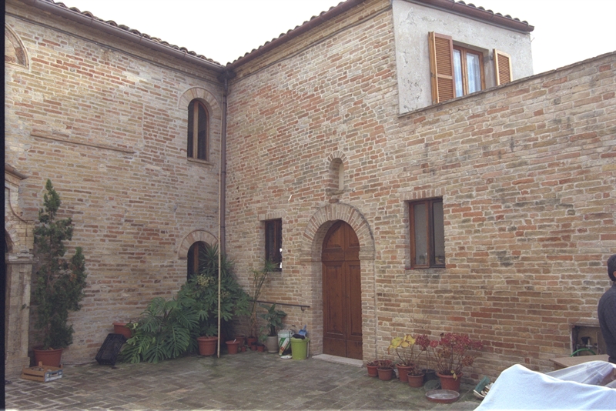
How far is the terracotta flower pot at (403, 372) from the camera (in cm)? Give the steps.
Edge pixels: (404, 365), (404, 382)
Real size ≈ 27.0 cm
Size in the image = 382 - 365 = 17 px
Focal length ≈ 490 px
Distance = focal length · real size / size in the image = 490 · 27.0 / 17 = 778.2 cm
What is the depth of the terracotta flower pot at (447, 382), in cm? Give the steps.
Edge pixels: (437, 374), (461, 374)
Real size ≈ 33.1 cm
Size in the image = 461 - 437 = 24 px
Distance = focal length · real size / size in the image = 490 · 33.1 / 24 = 675.8 cm
